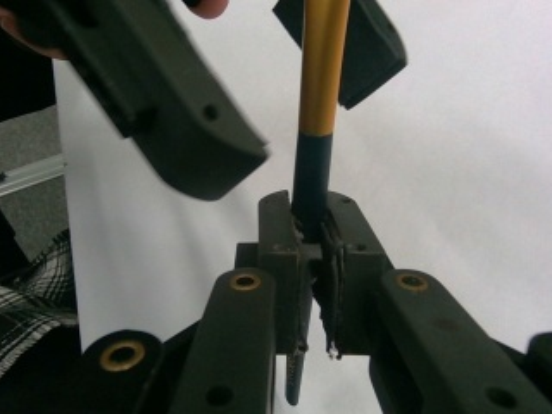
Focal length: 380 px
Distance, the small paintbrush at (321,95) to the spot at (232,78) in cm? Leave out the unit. 23.4
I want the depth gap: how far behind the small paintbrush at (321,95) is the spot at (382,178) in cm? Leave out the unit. 15.0
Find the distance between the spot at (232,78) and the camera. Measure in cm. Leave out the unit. 29.5
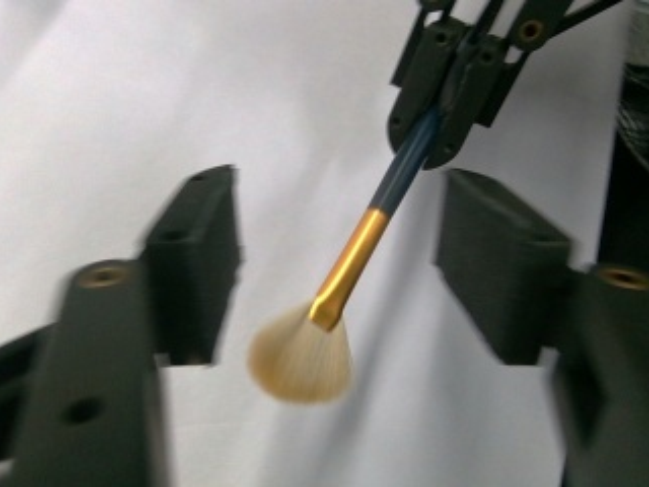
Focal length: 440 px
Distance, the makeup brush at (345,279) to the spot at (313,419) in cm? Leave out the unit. 6.7
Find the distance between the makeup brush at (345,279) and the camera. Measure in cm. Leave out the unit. 12.7
